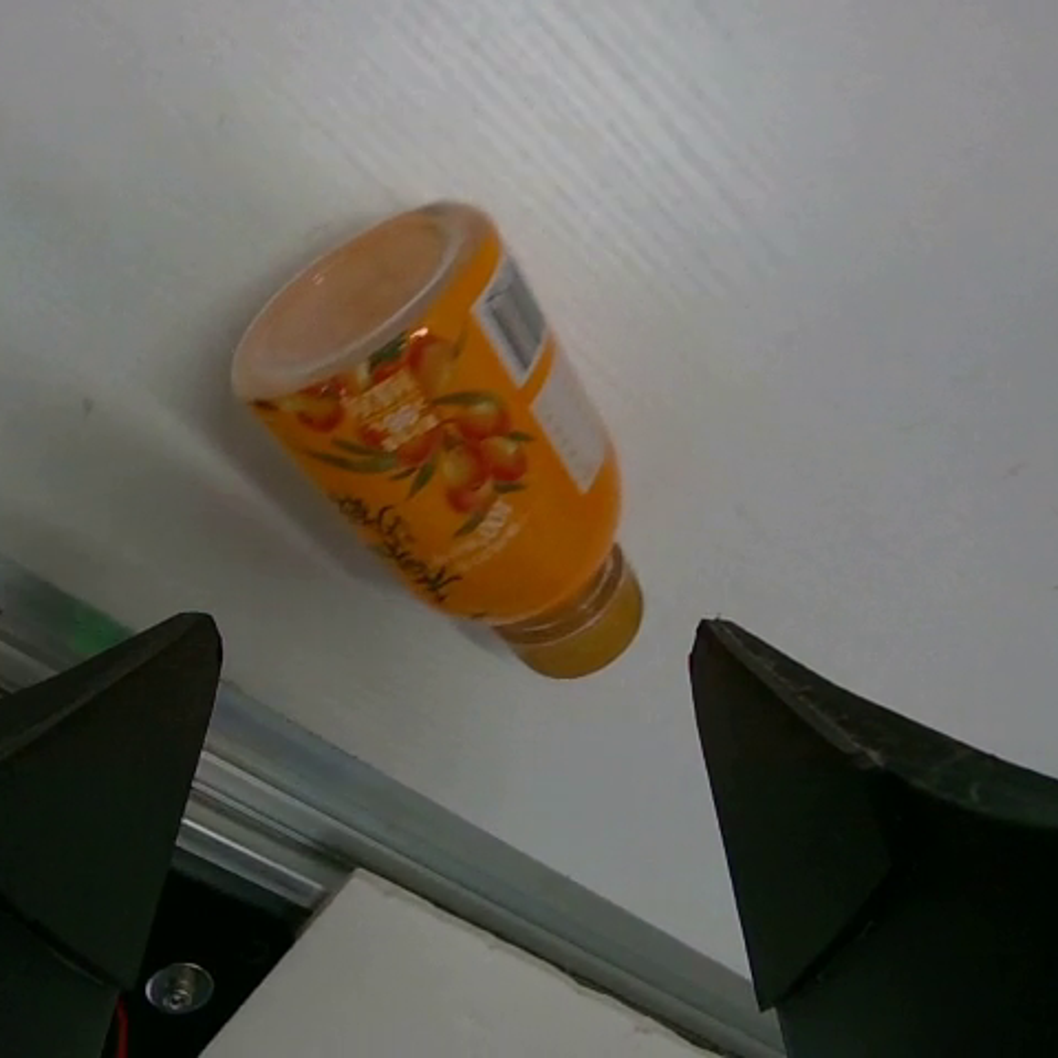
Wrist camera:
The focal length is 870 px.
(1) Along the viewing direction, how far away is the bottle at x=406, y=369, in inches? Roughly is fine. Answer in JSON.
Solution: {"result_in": 6}
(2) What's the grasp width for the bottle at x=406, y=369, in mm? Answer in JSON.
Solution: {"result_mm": 55}
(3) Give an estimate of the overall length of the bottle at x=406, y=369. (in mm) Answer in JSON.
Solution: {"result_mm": 120}
